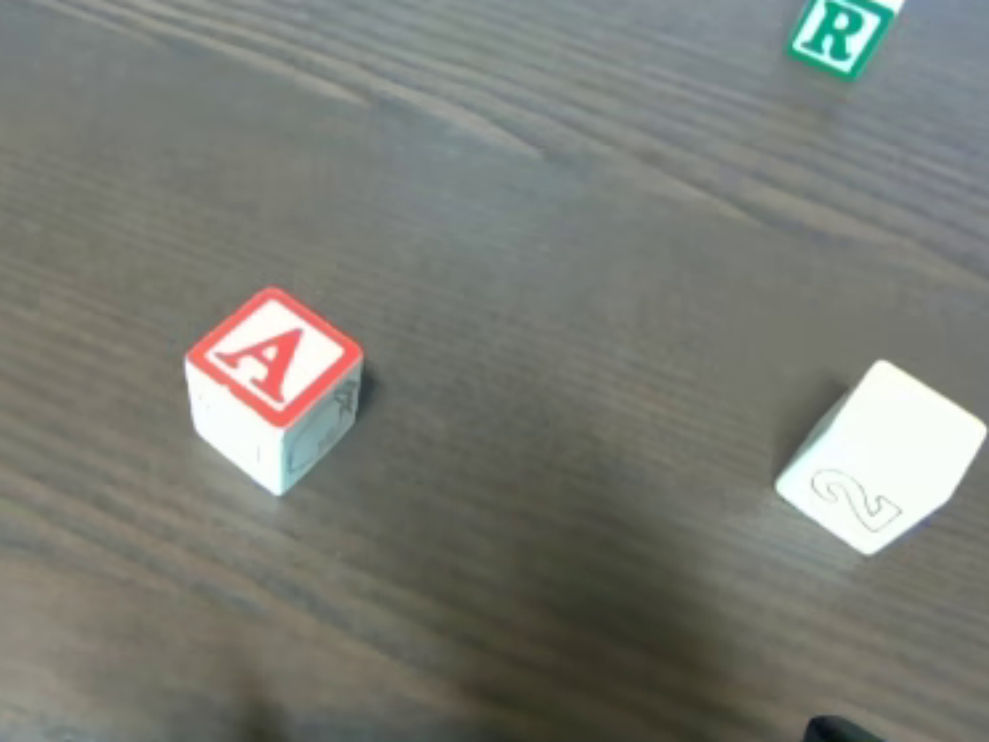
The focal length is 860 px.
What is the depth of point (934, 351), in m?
0.260
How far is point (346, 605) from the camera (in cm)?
20.0
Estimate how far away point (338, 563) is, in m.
0.205
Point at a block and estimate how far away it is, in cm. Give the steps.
Location: (889, 451)
Edges: (833, 530), (932, 392)
Apparent size = √((932 - 833)² + (530 - 392)²) = 170 px
Physical size ≈ 4.1 cm
Depth = focal length · physical size / apparent size = 860 · 4.1 / 170 = 20.7 cm
